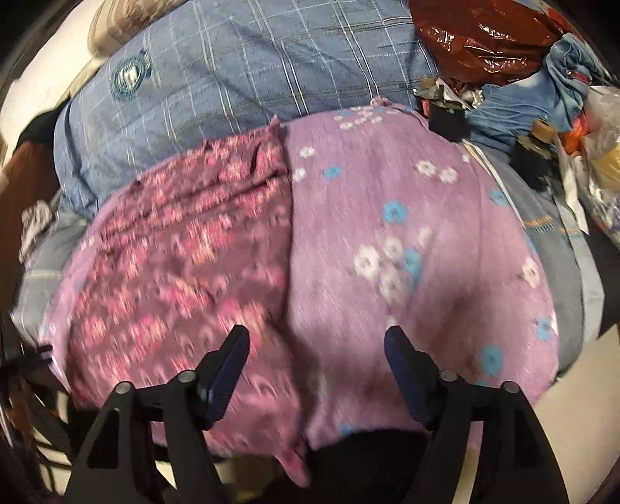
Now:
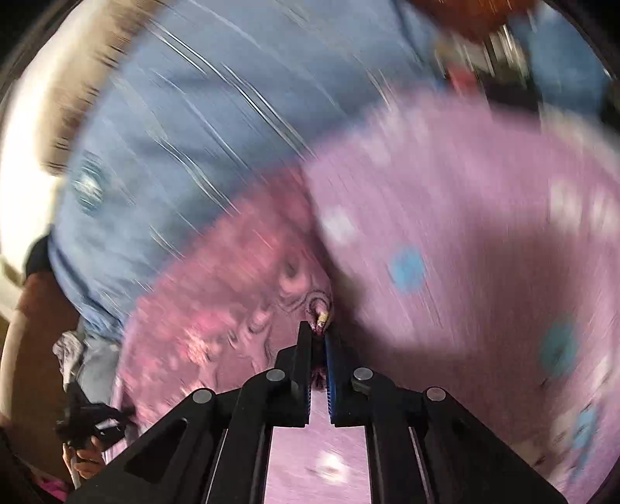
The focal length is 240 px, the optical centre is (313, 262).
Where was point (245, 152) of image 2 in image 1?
[265, 98]
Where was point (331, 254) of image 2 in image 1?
[299, 163]
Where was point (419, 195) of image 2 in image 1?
[356, 149]
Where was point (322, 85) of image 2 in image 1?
[333, 76]
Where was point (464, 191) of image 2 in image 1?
[379, 152]
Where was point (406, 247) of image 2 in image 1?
[338, 166]
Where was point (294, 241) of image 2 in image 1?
[280, 153]
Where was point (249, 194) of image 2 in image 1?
[255, 126]
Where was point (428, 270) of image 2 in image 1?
[345, 175]
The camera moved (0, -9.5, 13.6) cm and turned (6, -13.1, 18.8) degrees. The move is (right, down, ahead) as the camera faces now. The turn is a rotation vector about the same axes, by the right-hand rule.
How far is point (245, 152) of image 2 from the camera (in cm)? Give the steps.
In image 1: (265, 98)
Lens distortion: too large to triangulate
Estimated depth ≈ 30.0 cm
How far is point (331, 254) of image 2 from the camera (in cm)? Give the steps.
In image 1: (299, 163)
Lens distortion: too large to triangulate
Estimated depth ≈ 18.3 cm
